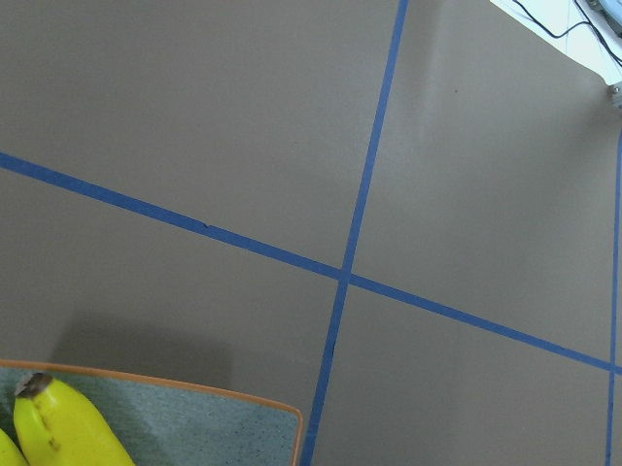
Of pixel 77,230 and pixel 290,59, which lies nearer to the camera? pixel 77,230
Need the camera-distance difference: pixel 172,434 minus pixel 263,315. -85 millimeters
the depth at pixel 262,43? 414 millimeters
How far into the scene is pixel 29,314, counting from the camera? 304 millimeters
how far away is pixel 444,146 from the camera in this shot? 495 millimeters
